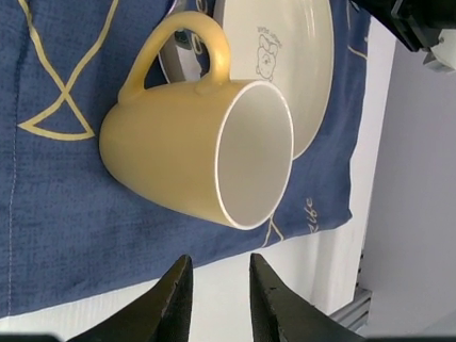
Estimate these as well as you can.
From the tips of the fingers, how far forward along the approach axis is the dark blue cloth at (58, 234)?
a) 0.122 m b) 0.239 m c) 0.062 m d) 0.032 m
c) 0.062 m
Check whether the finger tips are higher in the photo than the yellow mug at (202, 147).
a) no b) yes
a) no
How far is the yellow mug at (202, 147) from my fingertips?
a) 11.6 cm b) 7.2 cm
b) 7.2 cm
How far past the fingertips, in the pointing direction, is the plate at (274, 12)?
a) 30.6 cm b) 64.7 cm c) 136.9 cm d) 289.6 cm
a) 30.6 cm
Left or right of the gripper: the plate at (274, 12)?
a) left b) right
b) right
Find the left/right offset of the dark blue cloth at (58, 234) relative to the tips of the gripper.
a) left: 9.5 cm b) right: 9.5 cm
a) left: 9.5 cm
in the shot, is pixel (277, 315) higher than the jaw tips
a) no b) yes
a) no
